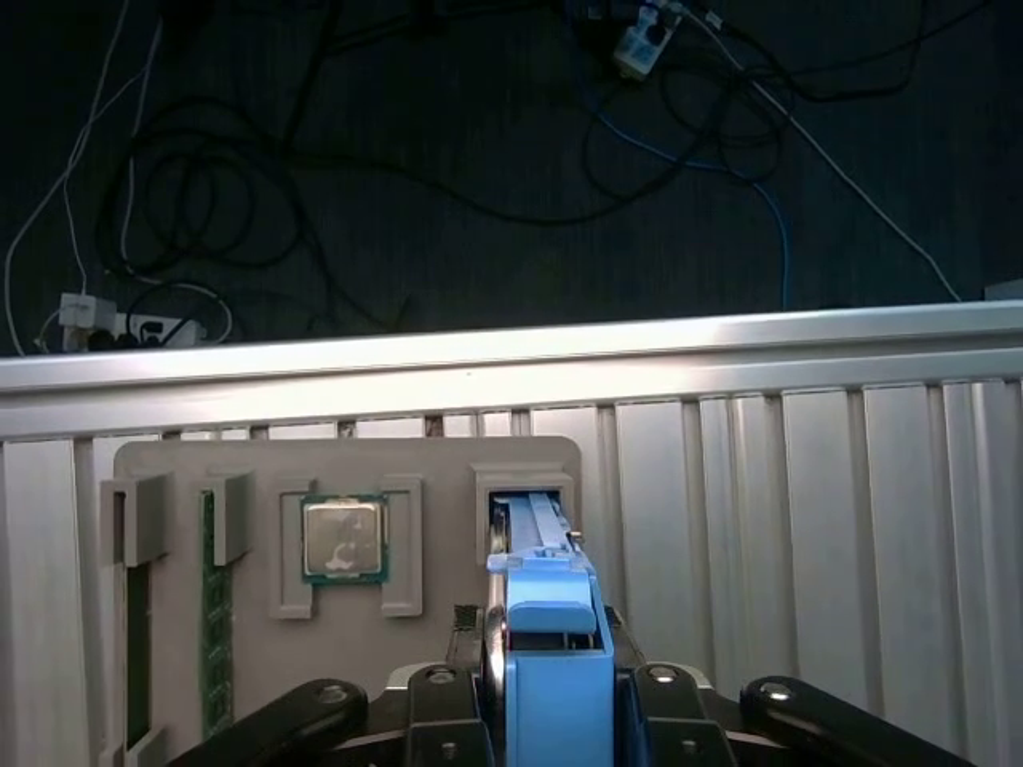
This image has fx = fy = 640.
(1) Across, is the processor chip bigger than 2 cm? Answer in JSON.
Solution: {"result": true}
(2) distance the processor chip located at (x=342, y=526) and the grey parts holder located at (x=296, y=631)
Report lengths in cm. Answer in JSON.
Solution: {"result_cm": 5.5}
